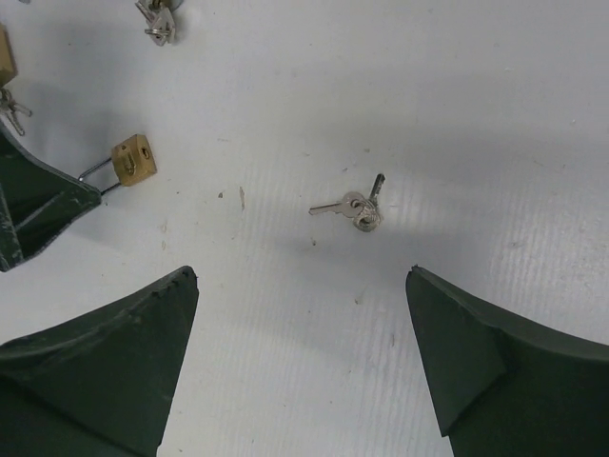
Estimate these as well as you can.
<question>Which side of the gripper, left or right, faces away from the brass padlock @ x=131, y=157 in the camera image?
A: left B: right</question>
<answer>B</answer>
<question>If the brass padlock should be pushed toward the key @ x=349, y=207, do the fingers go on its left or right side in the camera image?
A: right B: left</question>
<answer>B</answer>
